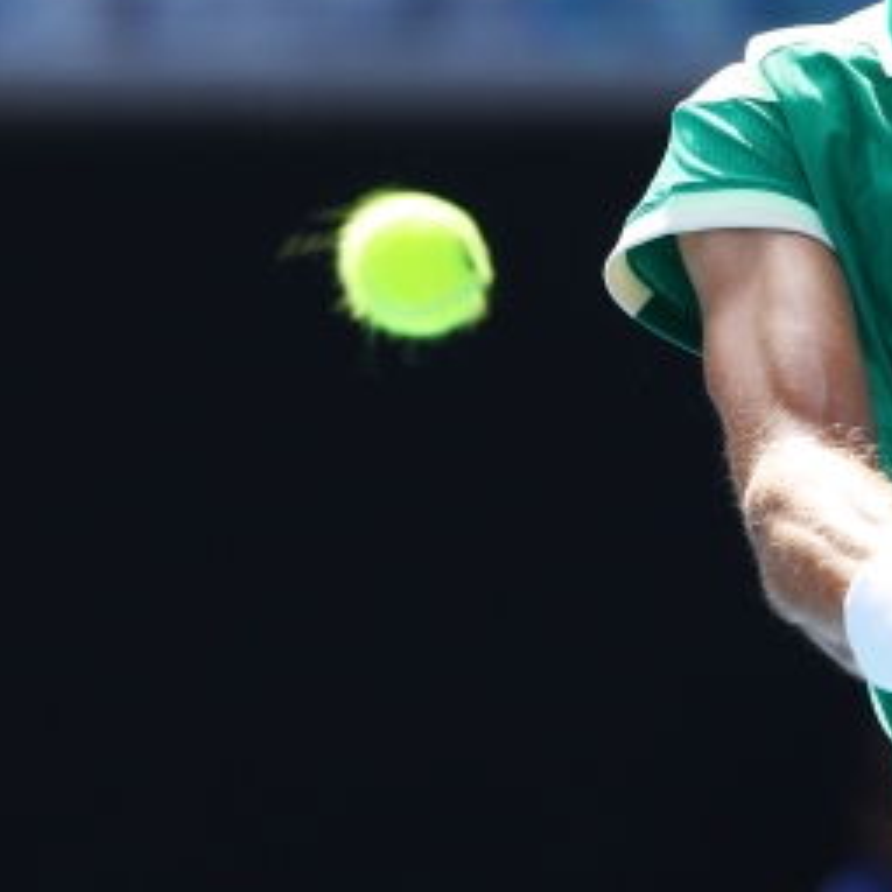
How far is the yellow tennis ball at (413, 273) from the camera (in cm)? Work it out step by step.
Edges: (335, 264), (492, 264)
Actual span ≈ 20.4 cm
Span in the image = 492 - 335 = 157 px
Focal length ≈ 7060 px
Depth = focal length × actual span / span in the image = 7060 × 20.4 / 157 = 917.4 cm
